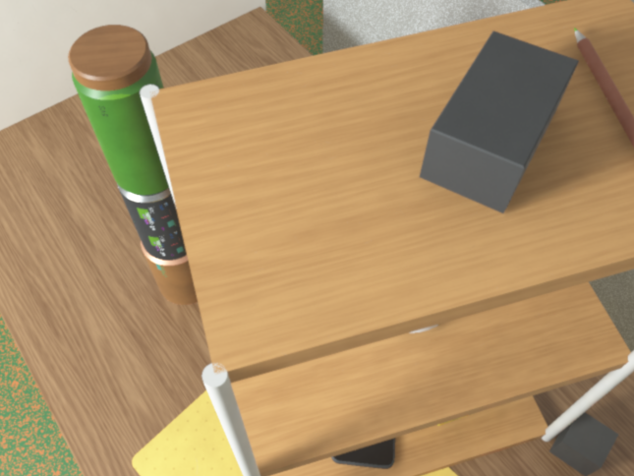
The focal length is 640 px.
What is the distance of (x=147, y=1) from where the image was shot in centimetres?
96.6

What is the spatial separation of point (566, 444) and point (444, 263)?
0.455m

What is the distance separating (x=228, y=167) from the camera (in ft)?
1.167

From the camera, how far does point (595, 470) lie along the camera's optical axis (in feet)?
2.232

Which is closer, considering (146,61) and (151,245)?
(146,61)

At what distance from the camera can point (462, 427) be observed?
714 mm

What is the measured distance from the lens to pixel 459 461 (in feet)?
2.290

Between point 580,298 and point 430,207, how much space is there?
0.917 ft

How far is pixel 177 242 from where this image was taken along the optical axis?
688 millimetres

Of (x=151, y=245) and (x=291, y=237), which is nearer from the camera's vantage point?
(x=291, y=237)

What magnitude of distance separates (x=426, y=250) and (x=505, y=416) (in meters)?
0.464

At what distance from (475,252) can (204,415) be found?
1.633ft

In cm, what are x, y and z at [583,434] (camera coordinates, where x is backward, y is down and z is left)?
(-68.6, 20.7, -28.1)

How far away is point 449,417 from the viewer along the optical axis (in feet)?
1.659

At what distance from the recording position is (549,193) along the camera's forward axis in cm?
34.8

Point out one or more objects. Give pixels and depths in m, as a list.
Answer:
- pen (626, 119): 0.367 m
- jar (118, 104): 0.505 m
- cube (584, 445): 0.680 m
- box (496, 120): 0.322 m

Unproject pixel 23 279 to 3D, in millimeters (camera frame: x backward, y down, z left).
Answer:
(-828, 55, 385)
